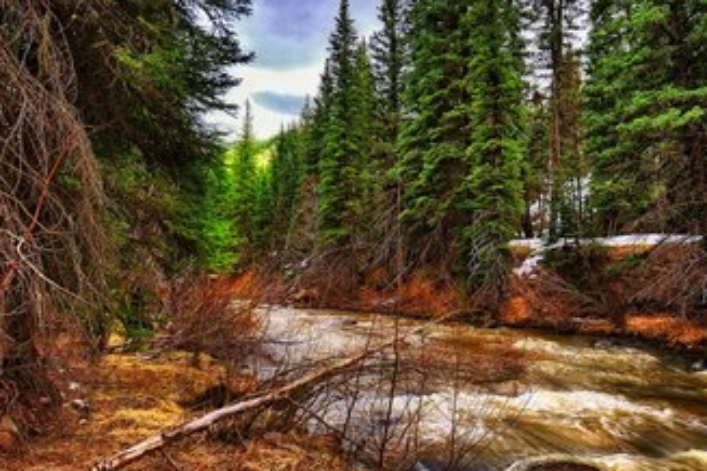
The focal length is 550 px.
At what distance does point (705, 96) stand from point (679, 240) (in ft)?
12.0

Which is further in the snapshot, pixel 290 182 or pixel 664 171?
pixel 290 182

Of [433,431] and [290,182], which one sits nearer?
[433,431]

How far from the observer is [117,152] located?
24.8 ft

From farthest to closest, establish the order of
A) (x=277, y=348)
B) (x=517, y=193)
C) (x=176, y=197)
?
(x=517, y=193)
(x=277, y=348)
(x=176, y=197)

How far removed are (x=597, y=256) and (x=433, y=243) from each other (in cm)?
592

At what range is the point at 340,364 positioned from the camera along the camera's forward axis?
16.9 feet

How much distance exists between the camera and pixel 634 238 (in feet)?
58.8

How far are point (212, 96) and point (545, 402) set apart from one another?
357 inches

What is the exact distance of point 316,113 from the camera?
1458 inches

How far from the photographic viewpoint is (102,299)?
224 inches

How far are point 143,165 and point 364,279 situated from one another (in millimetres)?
15317

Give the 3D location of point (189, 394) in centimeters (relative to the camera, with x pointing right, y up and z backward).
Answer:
(-226, -222, -774)

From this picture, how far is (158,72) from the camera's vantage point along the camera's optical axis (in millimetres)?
6720

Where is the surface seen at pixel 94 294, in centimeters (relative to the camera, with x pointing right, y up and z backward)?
(-256, -60, -560)

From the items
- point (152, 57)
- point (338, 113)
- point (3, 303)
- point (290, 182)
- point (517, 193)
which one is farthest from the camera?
point (290, 182)

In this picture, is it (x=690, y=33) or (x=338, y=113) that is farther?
(x=338, y=113)

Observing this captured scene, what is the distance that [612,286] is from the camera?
1663 centimetres

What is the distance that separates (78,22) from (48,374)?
3.66 m

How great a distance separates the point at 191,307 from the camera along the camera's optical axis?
834 centimetres

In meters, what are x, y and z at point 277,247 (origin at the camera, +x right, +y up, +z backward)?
(-1.13, -0.19, -8.41)

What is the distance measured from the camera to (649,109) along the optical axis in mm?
14339

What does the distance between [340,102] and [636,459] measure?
2477 cm
